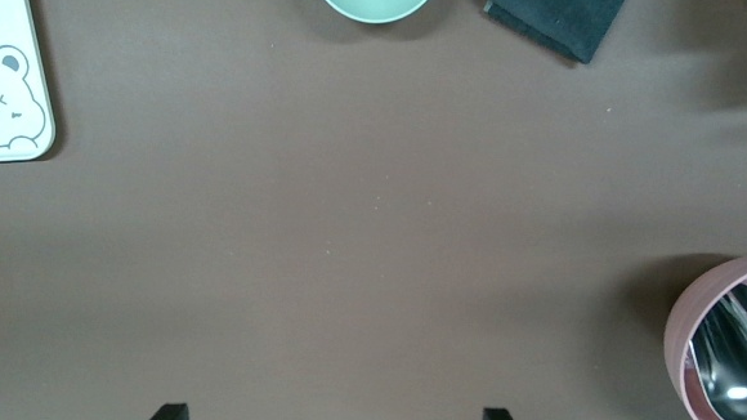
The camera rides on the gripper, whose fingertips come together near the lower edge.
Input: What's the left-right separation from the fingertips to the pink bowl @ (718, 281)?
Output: 32.3cm to the right, approximately.
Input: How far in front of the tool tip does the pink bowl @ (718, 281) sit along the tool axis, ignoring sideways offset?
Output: I'd say 27.7cm.
